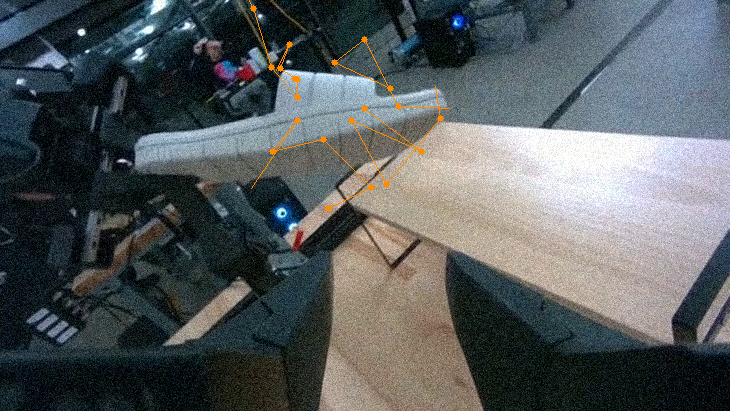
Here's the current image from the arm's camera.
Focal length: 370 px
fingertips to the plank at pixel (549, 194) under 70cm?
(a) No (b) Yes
b
